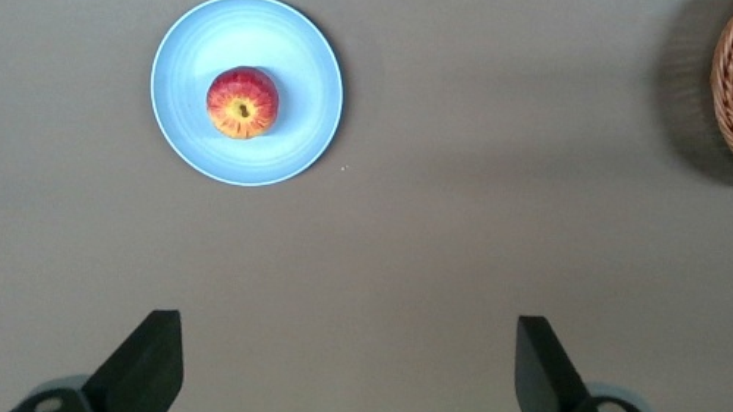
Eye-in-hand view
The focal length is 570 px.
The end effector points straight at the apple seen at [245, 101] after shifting 13 centimeters left and 6 centimeters up.
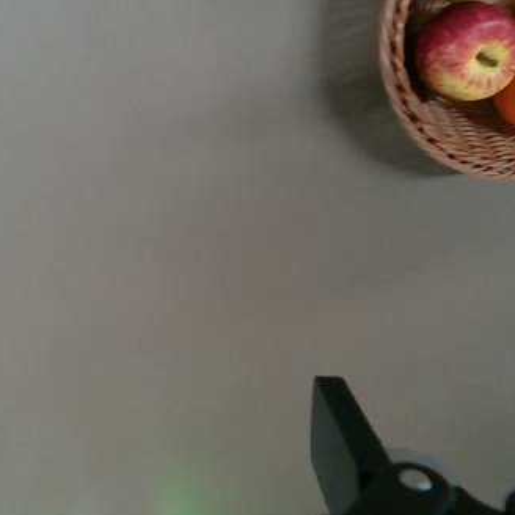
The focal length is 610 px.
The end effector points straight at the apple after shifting 22 centimeters right and 13 centimeters up.
